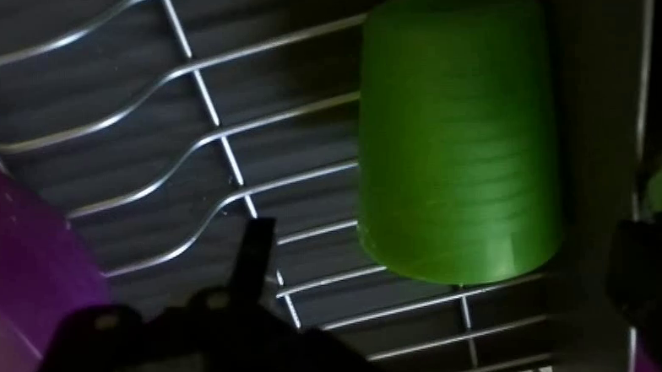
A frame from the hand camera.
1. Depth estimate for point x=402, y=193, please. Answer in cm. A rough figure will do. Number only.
20
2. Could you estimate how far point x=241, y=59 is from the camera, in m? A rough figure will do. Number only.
0.24
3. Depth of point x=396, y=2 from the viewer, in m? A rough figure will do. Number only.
0.21
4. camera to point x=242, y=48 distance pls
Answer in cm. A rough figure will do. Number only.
24
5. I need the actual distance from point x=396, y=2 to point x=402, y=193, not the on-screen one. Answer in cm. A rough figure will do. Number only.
6
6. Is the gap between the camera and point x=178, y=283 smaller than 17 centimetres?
no
